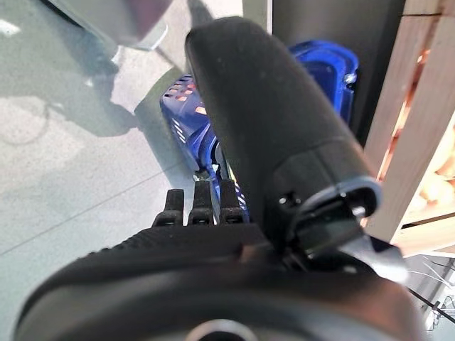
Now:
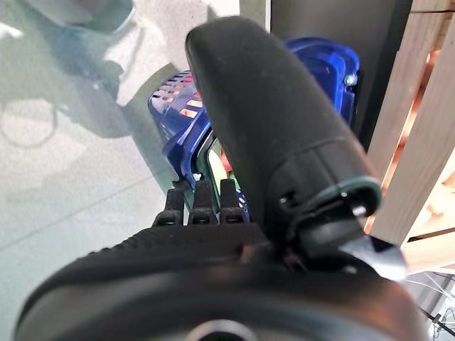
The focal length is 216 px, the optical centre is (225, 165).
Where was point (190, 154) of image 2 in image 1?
[210, 147]
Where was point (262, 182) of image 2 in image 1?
on the gripper
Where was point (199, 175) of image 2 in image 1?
[217, 166]
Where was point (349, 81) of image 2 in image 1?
[348, 79]
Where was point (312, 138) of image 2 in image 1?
on the gripper
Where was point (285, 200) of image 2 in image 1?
on the gripper
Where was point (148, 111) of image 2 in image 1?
[159, 110]
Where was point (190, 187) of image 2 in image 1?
[208, 176]
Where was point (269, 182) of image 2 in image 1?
on the gripper
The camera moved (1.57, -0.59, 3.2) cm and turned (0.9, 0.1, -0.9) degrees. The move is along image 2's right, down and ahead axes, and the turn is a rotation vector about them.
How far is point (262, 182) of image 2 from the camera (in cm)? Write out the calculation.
Match in image 1: it moves with the camera, so can't triangulate
Estimated depth ≈ 6.1 cm
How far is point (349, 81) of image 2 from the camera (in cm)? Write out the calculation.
Match in image 1: (348, 79)
Lens distortion: small
With the camera's turn undone = (348, 79) rotated by (-0.9, -0.1, 0.9) degrees = (348, 85)
Disparity in y = 85 - 81 = 4 px, too small to triangulate
Estimated depth ≈ 32.8 cm
